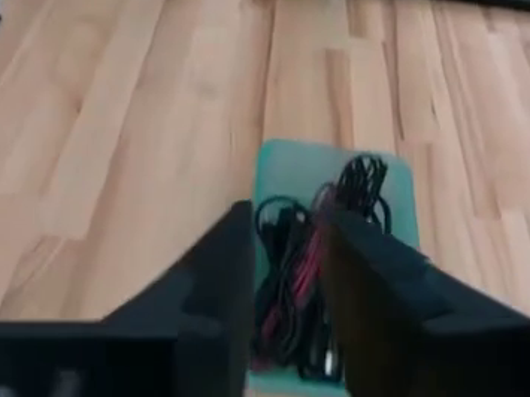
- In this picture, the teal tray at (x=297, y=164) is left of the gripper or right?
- Right
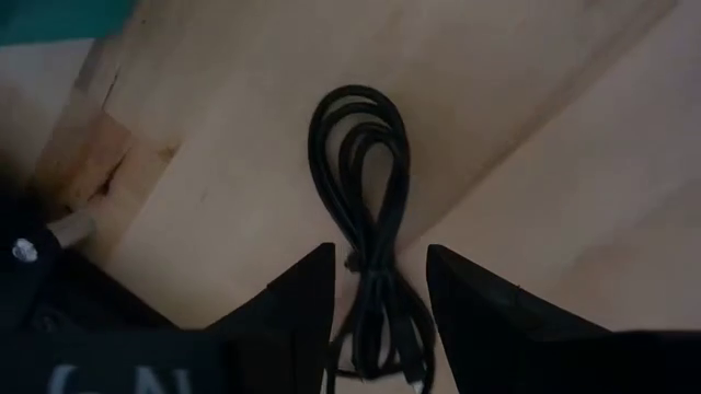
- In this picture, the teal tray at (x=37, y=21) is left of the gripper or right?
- Left
